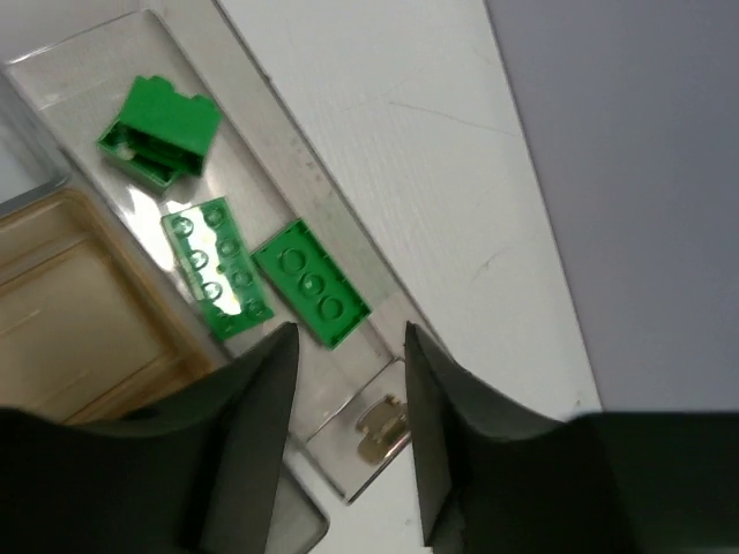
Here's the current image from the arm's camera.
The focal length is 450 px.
- Does the green lego near (293, 259) stretch wider than 3 inches?
A: No
B: Yes
- A
- Who's farther from the camera here, the green brick near (170, 127) or the green lego near (293, 259)?
A: the green brick
B: the green lego
- B
